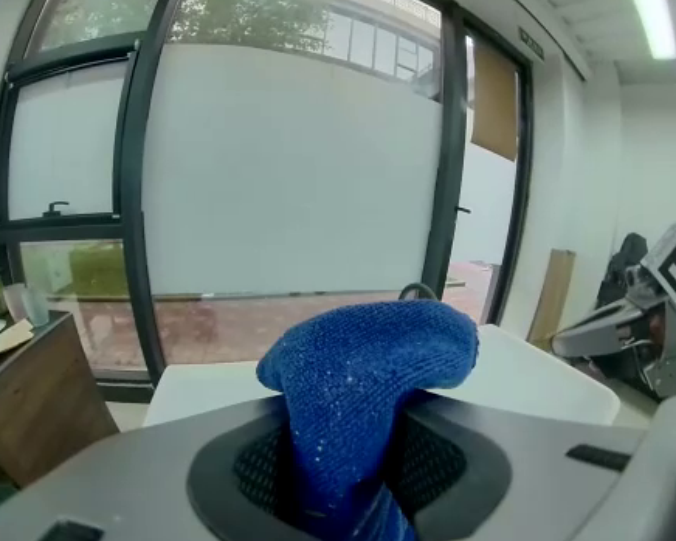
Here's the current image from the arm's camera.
- What distance is the spot at 341,295 from the camera at?
- 1.32 metres.
- What distance is the spot at 493,135 from the camera at?
- 1.35 metres.
- What distance is the spot at 405,93 from the camera at?
- 1.11 metres.
- What distance is the spot at 313,68 from the camera at?
- 0.93 metres.
- What distance is the spot at 461,250 from the camera at?
- 1.50 metres.
